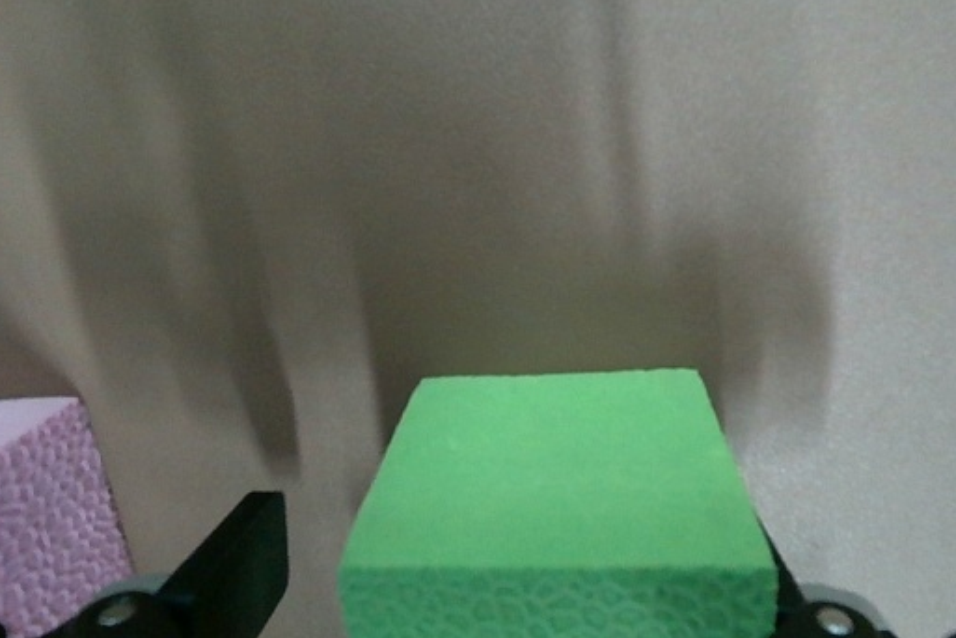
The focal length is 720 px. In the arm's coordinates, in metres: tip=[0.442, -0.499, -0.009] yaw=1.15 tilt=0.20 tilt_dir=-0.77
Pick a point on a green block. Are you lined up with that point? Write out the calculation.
Green block: pixel (556, 527)
Spot straight below the gripper: (500, 535)
Error right in the picture ~ 0.017 m
Error up in the picture ~ 0.038 m
Picture right, in the arm's axes = (cos(yaw), sin(yaw)) = (cos(1.15), sin(1.15)) = (0.408, 0.913)
Picture up, in the arm's axes = (-sin(yaw), cos(yaw)) = (-0.913, 0.408)
Move = error right * picture right + error up * picture up = 0.017 * (0.408, 0.913) + 0.038 * (-0.913, 0.408) = (-0.028, 0.031) m
New position = tip + move = (0.442, -0.499) + (-0.028, 0.031) = (0.414, -0.468) m
Distance to move = sqrt((-0.028)**2 + 0.031**2) = 0.042 m
Lined up (within 0.02 m)? 0.042 >= 0.02, so no
